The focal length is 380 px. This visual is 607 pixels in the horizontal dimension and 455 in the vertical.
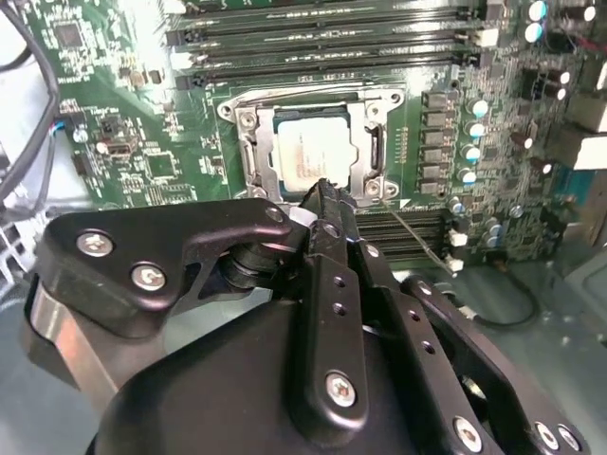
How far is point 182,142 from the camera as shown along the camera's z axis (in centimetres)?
22.0

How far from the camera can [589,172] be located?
215mm

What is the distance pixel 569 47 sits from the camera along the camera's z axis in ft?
0.585

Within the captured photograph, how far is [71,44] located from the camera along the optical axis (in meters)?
0.193

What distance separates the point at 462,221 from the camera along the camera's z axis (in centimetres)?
22.7

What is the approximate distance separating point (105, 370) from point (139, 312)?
0.034ft

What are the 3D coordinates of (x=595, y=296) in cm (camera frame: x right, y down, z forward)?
(15.1, 3.6, 19.1)

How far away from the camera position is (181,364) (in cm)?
6.1

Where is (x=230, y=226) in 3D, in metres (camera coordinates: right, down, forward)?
(-0.018, 0.000, 0.096)

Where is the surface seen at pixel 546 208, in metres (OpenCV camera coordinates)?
(0.156, -0.011, 0.237)

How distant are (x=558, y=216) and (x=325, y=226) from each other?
0.600 ft

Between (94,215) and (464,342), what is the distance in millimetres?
95

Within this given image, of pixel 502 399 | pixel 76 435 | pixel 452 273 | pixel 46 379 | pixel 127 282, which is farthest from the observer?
pixel 452 273

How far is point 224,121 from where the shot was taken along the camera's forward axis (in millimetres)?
214

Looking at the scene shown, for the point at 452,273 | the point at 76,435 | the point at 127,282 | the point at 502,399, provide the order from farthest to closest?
the point at 452,273
the point at 76,435
the point at 502,399
the point at 127,282

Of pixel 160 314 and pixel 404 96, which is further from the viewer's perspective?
pixel 404 96

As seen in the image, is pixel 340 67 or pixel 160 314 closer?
pixel 160 314

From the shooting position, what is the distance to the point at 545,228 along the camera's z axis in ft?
0.810

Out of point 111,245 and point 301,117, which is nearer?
point 111,245

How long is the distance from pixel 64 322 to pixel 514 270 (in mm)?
265

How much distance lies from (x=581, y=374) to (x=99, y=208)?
0.951 ft

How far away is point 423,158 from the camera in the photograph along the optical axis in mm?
220
